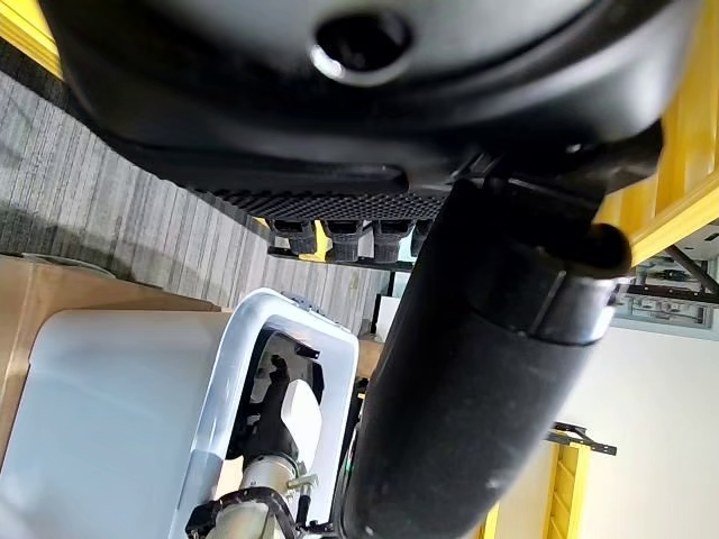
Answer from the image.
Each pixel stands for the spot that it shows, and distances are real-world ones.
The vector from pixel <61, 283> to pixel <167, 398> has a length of 24.8 cm.
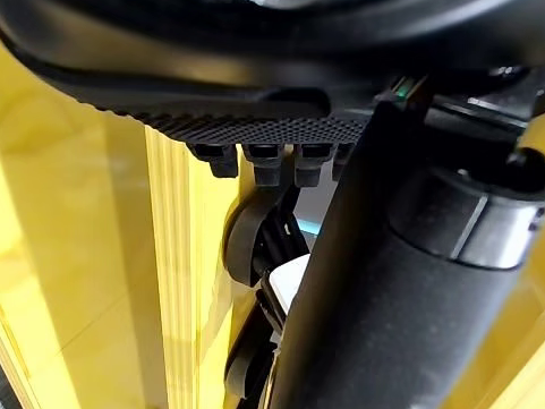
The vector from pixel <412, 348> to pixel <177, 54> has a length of 7.1 cm.
